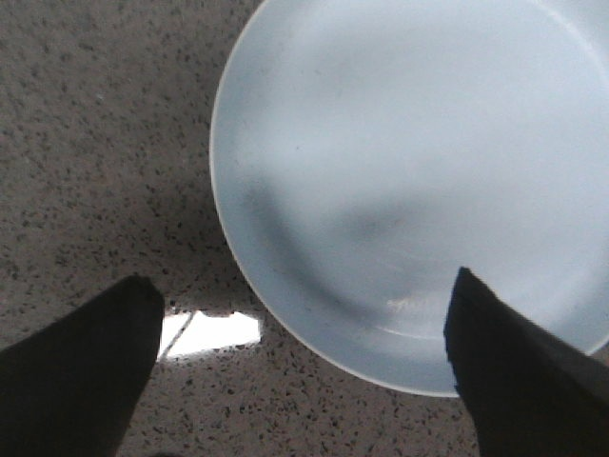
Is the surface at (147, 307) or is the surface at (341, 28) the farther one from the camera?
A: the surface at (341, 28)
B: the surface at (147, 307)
A
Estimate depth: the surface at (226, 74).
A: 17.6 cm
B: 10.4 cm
A
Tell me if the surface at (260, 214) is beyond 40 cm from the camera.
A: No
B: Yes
A
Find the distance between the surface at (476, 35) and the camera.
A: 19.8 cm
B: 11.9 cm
A
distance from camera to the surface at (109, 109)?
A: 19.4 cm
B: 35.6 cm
A
